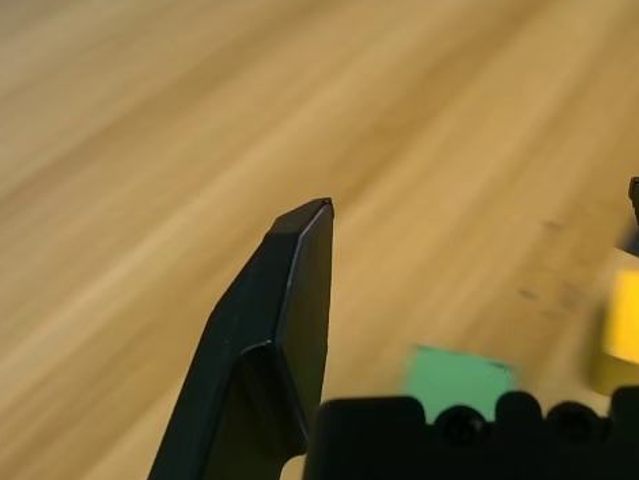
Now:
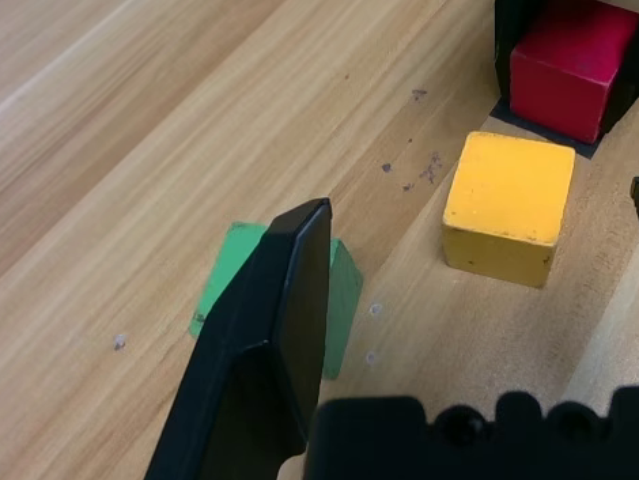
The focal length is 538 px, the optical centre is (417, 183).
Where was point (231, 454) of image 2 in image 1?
on the gripper
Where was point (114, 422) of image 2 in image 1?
out of view
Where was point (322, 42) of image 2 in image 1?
[455, 175]
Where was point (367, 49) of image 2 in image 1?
[496, 183]
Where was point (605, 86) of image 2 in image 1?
out of view
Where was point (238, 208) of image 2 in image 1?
[392, 327]
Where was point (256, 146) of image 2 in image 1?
[403, 269]
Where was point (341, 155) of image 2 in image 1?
[483, 280]
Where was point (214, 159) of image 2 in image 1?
[366, 280]
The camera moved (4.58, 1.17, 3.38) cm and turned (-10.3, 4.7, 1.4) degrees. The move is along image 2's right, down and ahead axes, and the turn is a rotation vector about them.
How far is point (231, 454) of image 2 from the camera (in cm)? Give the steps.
Same point in image 1: it moves with the camera, so can't triangulate
Depth: about 7.0 cm
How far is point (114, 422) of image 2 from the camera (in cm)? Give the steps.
Same point in image 1: out of view, so can't triangulate
Depth: about 19.3 cm
